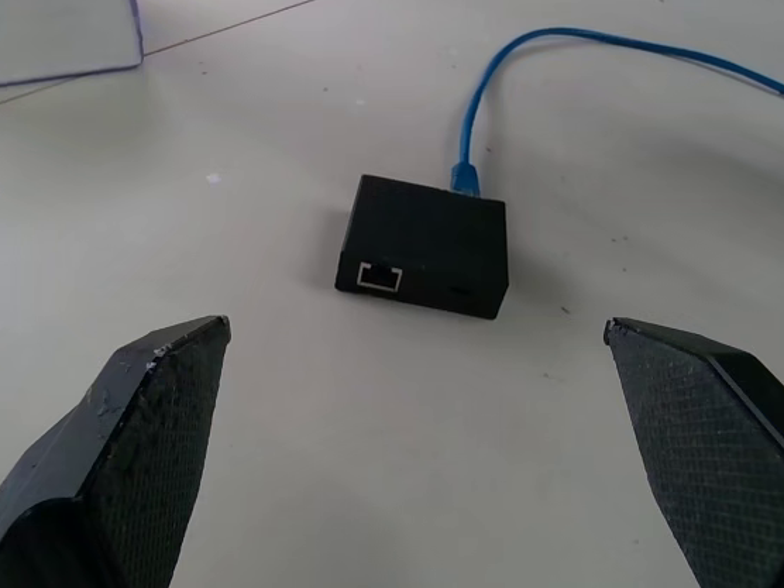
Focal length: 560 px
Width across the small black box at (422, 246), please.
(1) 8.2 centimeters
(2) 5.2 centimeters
2

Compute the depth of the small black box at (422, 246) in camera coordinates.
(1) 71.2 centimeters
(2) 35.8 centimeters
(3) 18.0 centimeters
3

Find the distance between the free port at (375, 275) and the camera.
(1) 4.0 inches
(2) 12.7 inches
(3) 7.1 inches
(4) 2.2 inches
3

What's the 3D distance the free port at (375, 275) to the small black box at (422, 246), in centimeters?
1.8 centimeters

